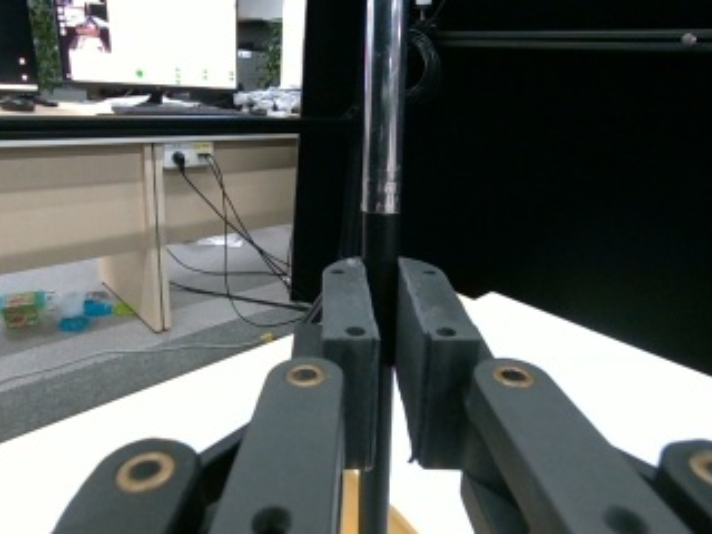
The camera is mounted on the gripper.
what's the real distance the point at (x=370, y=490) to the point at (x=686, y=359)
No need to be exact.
1.1 m
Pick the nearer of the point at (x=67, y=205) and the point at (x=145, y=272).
the point at (x=67, y=205)
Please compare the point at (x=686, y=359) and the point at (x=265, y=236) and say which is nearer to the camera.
the point at (x=686, y=359)
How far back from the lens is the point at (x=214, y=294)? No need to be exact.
2.0 m
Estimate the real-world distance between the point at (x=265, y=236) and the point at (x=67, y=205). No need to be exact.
0.9 m
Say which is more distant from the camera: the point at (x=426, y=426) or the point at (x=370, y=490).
the point at (x=370, y=490)
